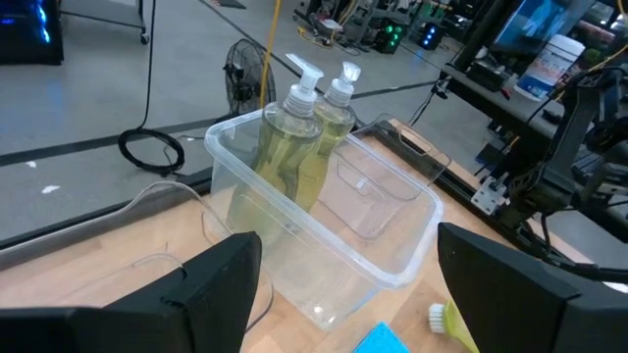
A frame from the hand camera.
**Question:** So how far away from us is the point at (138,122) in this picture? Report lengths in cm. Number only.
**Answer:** 185.8

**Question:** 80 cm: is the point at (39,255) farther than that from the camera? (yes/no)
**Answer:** No

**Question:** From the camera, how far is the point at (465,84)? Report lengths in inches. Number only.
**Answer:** 41.9

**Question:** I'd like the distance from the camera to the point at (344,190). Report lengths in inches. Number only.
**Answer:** 19.7

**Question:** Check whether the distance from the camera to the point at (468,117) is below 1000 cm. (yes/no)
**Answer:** Yes

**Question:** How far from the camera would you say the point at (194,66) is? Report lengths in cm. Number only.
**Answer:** 260.8

